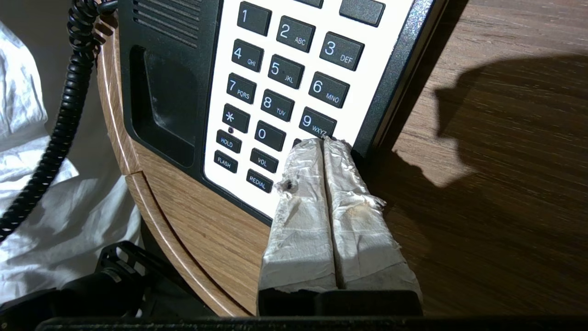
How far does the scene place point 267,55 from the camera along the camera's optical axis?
0.125 m

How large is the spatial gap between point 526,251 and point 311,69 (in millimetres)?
122

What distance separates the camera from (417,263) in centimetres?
14.9

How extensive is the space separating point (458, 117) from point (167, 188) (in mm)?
196

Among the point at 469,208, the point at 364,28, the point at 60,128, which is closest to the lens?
the point at 364,28

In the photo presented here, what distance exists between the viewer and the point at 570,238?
4.76 inches

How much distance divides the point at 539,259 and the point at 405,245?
0.055 meters

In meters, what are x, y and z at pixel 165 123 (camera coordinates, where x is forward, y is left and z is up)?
(0.178, 0.078, 0.026)

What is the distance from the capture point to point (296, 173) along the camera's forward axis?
0.105 metres

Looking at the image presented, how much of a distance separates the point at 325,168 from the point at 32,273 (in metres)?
0.690

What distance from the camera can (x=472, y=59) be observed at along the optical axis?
123mm

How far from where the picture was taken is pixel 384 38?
0.104 meters

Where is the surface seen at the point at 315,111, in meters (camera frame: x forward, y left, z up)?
(0.124, -0.008, 0.023)

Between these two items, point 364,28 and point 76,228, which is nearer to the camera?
point 364,28

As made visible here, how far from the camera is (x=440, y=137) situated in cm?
13.4

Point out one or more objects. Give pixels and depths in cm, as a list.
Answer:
- keys (275,98): 12.9 cm

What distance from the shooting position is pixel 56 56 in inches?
17.47
